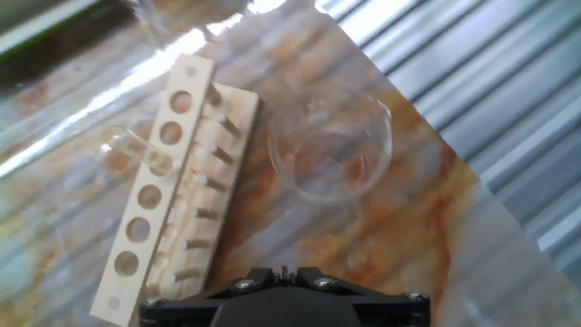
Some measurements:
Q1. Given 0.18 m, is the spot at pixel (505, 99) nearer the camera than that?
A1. No.

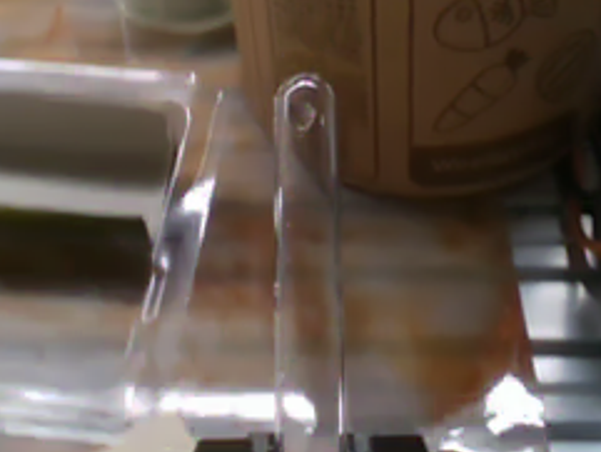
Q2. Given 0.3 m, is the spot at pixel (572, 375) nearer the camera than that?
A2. No.

